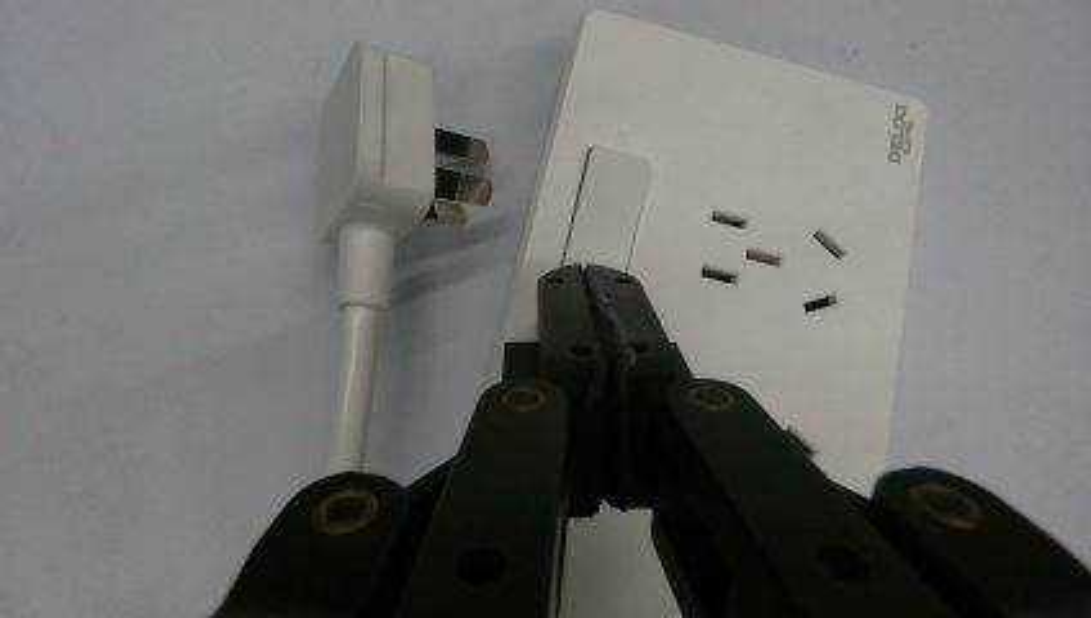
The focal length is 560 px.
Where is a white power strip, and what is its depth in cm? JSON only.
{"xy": [729, 181], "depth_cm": 12.3}
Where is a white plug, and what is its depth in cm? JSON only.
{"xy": [379, 176], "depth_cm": 10.5}
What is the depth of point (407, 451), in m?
0.132
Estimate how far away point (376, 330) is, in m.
0.112
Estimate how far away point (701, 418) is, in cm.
7.1
